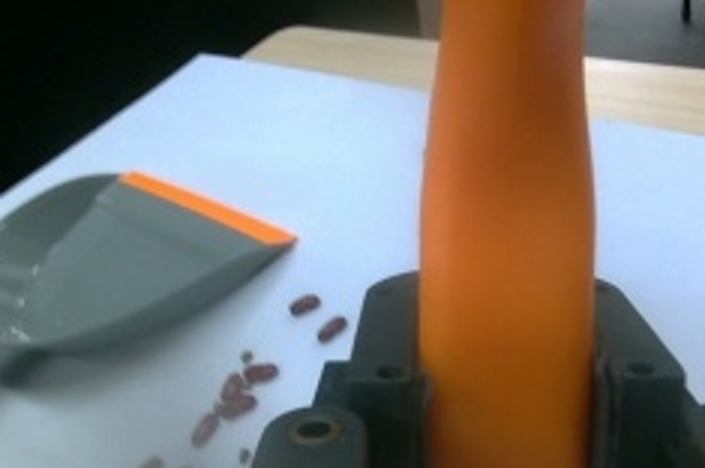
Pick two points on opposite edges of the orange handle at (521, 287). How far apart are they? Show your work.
Physical size ≈ 2.1 cm
Edges: (421, 287), (592, 287)
Size in the image = 592 - 421 = 171 px
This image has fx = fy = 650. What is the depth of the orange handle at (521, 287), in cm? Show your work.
Depth = focal length × physical size / size in the image = 650 × 2.1 / 171 = 8.0 cm
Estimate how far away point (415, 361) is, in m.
0.083
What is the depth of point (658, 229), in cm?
31.5
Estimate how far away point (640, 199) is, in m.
0.333
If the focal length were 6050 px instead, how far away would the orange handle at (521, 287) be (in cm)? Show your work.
Depth = focal length × physical size / size in the image = 6050 × 2.1 / 171 = 74.3 cm
